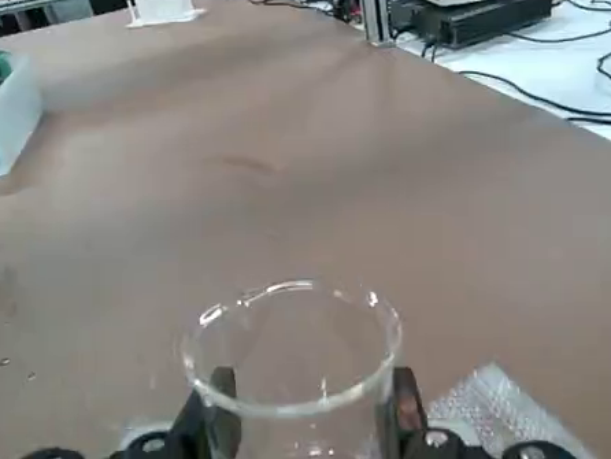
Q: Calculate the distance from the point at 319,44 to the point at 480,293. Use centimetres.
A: 80.3 cm.
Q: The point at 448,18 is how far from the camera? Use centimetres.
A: 90.2 cm.
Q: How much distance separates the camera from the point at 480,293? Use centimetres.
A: 41.0 cm.
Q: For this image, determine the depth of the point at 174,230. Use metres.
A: 0.577 m.
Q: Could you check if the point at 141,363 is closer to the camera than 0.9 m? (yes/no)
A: Yes.
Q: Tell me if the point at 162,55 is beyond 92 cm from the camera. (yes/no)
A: Yes.
